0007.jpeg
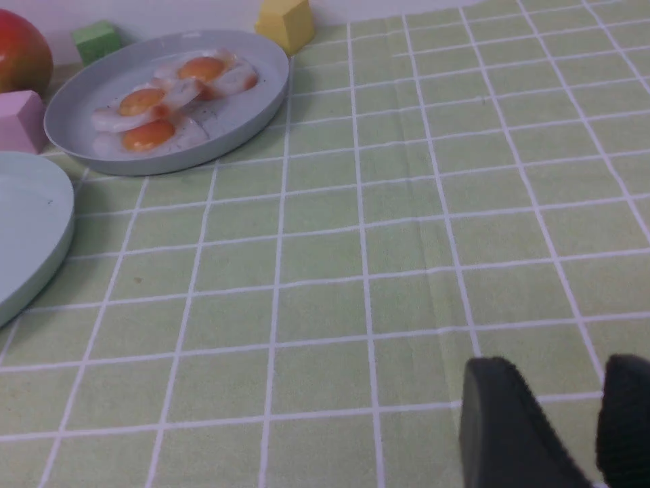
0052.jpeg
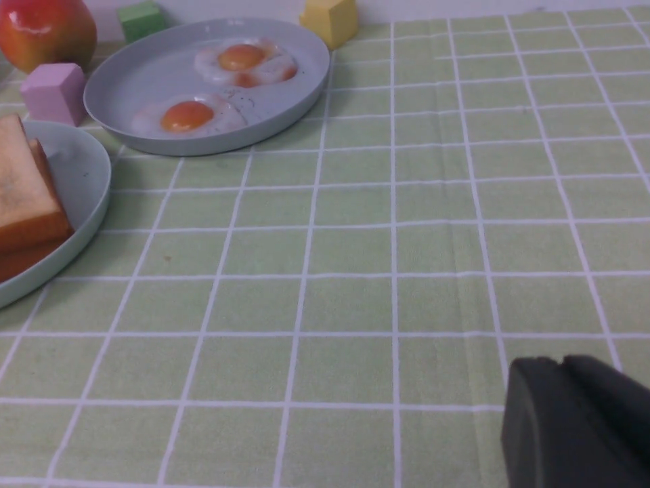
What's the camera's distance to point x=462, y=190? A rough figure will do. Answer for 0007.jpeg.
36 cm
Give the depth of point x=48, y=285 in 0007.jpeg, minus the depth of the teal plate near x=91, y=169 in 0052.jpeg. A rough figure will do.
-6 cm
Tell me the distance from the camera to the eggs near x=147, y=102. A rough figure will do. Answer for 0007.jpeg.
46 cm
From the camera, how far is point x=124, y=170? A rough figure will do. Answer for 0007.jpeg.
41 cm
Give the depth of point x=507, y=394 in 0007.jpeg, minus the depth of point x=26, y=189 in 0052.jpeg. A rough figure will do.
-25 cm
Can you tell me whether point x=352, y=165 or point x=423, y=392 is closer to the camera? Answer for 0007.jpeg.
point x=423, y=392
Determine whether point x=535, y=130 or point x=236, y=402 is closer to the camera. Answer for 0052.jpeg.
point x=236, y=402
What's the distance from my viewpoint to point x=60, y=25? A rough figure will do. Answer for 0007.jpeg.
55 cm
